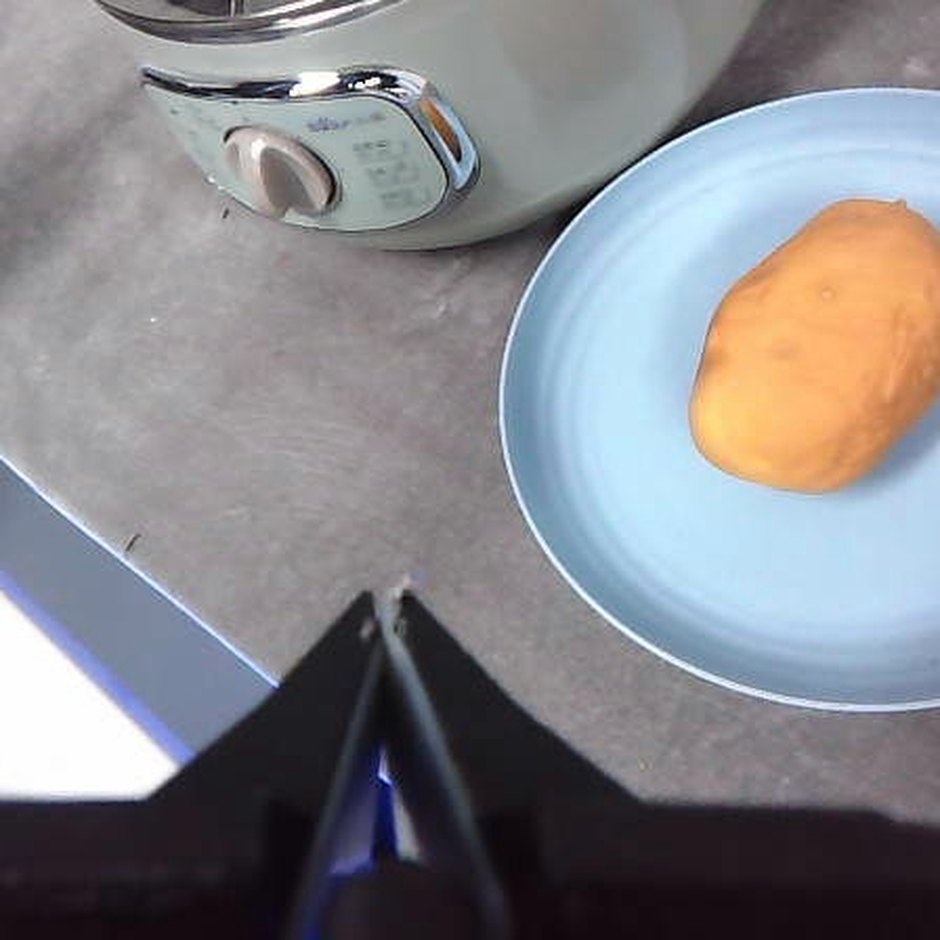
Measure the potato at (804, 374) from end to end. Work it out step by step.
Real size ≈ 8.7 cm
Opposite edges: (721, 467), (935, 231)
Apparent size = sqrt((935 - 721)^2 + (467 - 231)^2) = 319 px
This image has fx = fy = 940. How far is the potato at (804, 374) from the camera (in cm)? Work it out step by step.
Depth = focal length * real size / apparent size = 940 * 8.7 / 319 = 25.6 cm
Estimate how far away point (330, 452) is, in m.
0.373
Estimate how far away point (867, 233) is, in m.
0.264
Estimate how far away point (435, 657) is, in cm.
10.8
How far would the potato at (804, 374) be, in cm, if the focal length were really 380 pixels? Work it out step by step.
Depth = focal length * real size / apparent size = 380 * 8.7 / 319 = 10.4 cm
